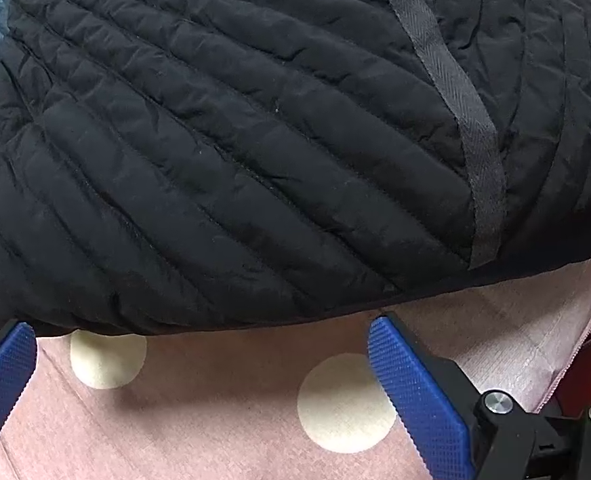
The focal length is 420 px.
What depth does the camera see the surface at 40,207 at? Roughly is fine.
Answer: Depth: 139 mm.
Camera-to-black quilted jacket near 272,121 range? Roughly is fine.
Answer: Around 141 mm.
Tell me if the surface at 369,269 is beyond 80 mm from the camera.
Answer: Yes.
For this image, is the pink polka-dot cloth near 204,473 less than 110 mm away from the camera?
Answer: No.
